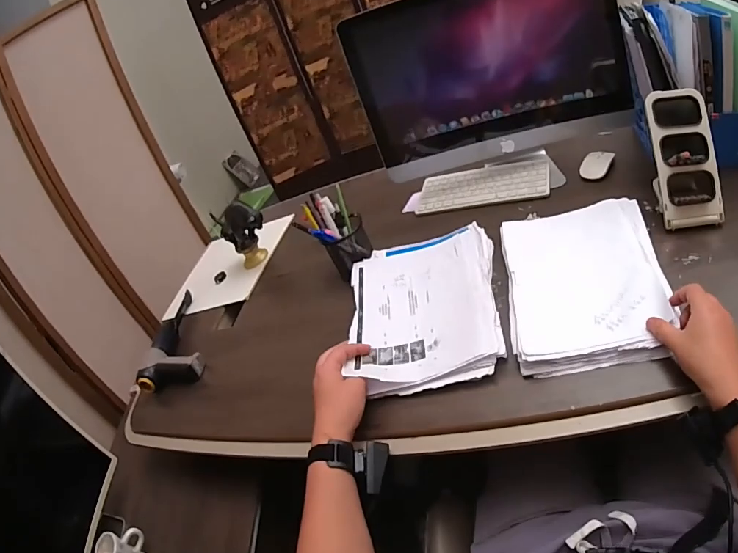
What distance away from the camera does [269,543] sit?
0.652 m

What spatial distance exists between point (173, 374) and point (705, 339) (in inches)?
35.82

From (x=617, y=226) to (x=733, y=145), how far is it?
0.357 meters

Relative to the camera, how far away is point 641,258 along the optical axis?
56.2 cm

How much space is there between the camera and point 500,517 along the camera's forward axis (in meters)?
0.579

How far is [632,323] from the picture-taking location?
501 millimetres

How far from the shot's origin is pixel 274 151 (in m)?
2.873

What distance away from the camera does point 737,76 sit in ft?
1.824

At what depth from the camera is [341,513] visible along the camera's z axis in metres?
0.450

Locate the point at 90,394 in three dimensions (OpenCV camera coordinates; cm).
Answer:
(-90.1, 33.8, 119.0)

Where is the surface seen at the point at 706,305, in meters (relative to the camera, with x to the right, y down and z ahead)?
(0.372, 0.031, 0.404)

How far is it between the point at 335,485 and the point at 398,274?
396 mm

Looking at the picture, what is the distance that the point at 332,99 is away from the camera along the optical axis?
266.2 centimetres

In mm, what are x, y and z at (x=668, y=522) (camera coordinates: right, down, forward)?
(344, 308, 402)

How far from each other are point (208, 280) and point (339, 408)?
28.01 inches

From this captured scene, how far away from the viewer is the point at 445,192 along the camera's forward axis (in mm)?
954
